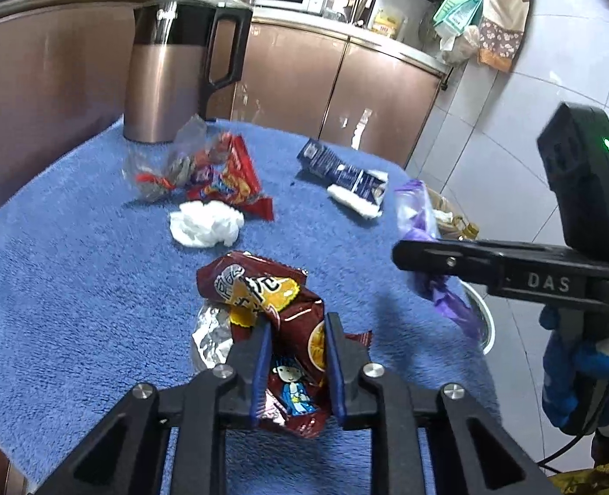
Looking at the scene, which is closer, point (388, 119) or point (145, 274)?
point (145, 274)

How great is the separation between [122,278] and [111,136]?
0.338m

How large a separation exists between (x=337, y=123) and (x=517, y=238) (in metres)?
0.906

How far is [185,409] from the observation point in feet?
0.195

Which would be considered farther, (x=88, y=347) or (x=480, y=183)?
(x=480, y=183)

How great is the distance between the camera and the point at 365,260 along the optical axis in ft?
0.887

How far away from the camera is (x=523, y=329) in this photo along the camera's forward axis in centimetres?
48.4

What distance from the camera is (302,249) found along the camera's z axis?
0.852 ft

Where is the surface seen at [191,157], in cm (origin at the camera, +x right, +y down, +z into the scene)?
(-11.5, -9.2, 24.6)

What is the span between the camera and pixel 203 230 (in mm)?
219

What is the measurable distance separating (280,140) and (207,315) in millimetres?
404

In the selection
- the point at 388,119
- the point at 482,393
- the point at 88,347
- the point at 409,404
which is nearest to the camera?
the point at 409,404

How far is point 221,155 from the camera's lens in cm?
23.6

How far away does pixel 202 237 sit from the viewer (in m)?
0.219

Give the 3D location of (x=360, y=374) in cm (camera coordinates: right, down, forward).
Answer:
(1.8, 4.0, 7.8)

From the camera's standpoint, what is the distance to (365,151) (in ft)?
4.008

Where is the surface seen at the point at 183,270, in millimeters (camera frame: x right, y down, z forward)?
(-99, 19, 204)

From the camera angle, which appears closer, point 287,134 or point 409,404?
point 409,404

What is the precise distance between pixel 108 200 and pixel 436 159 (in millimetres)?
1157

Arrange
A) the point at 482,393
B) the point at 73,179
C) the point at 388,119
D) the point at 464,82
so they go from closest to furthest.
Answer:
the point at 482,393, the point at 73,179, the point at 464,82, the point at 388,119

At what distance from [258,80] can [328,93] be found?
12.84 inches

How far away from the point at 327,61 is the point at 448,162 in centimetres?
68.2

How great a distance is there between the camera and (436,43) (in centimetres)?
98.1
